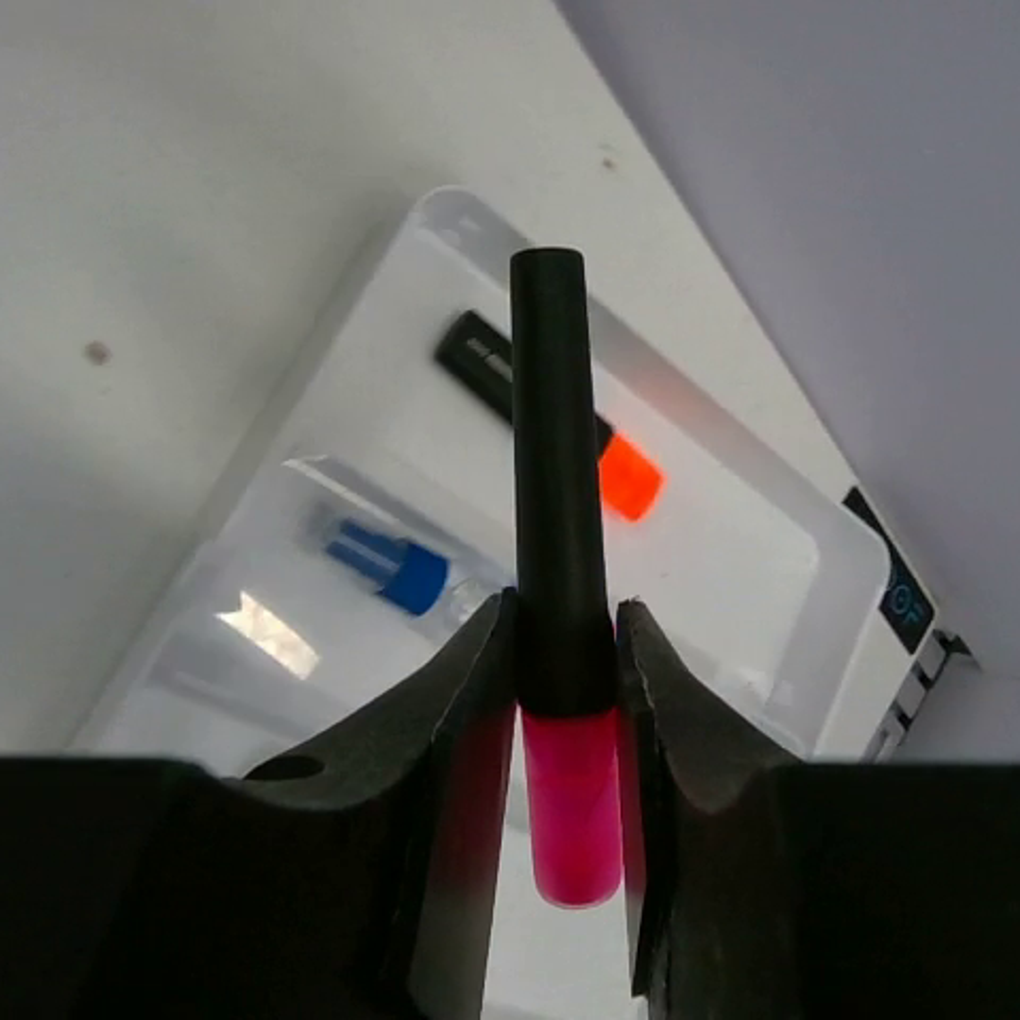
1. Ignore everything else; how wide is the pink highlighter at (568, 653), in mm? Roughly is fine.
13 millimetres
2. Next: overall length of the pink highlighter at (568, 653). Use mm. Roughly is fine.
106 millimetres
3. Depth reading at the orange-capped highlighter at (472, 351), in mm? Roughly is fine.
296 millimetres
